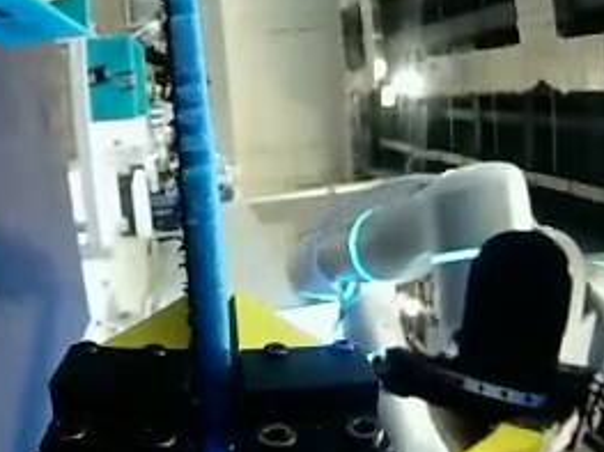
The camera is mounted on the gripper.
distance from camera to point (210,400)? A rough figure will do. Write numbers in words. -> Nine centimetres.
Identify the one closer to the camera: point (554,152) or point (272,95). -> Point (554,152).
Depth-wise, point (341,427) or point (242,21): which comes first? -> Point (341,427).
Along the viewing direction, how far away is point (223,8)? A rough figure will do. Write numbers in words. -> Seven hundred thirty-eight centimetres.
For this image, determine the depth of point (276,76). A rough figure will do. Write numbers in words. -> Seven hundred eighty-four centimetres.
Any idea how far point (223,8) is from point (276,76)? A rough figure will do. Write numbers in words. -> One hundred forty-seven centimetres.
